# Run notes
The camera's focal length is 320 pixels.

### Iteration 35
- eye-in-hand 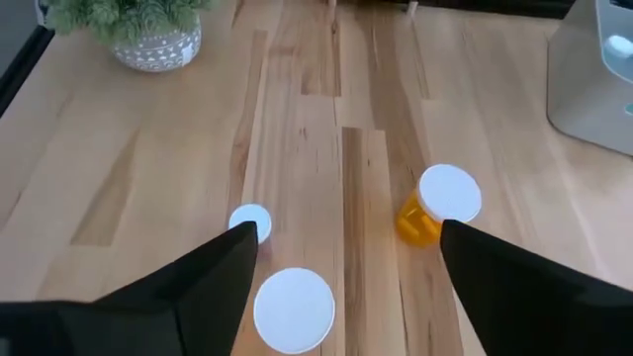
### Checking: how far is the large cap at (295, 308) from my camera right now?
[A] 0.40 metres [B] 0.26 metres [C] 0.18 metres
C


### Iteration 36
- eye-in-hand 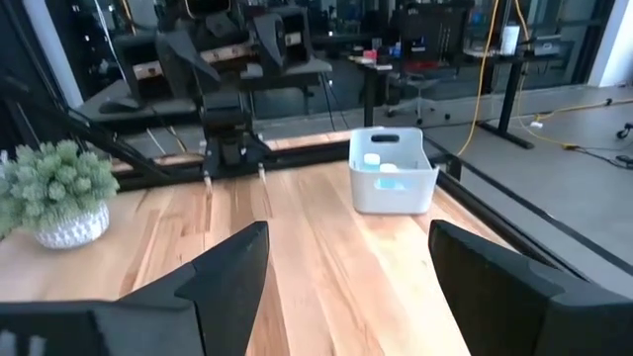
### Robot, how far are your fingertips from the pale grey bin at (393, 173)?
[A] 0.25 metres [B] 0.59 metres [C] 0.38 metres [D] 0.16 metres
C

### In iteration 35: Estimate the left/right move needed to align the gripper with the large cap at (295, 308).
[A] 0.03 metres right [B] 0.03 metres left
B

